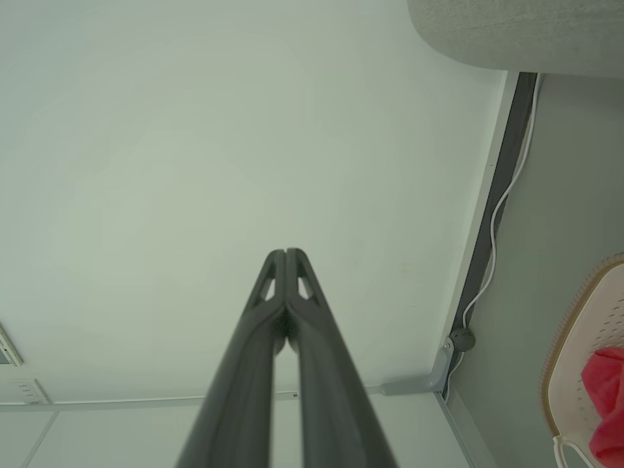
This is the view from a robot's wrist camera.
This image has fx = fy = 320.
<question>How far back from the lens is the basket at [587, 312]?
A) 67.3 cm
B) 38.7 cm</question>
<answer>B</answer>
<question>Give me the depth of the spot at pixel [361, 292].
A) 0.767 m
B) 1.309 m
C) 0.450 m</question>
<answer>A</answer>
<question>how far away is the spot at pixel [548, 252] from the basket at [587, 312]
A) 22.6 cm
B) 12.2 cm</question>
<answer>A</answer>
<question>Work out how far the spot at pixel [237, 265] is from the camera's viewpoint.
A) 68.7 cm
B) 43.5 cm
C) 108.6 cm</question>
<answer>A</answer>
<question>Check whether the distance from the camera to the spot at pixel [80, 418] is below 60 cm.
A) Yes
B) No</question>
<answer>B</answer>
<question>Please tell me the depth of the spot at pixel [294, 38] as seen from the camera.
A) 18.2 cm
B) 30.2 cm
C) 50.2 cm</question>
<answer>C</answer>
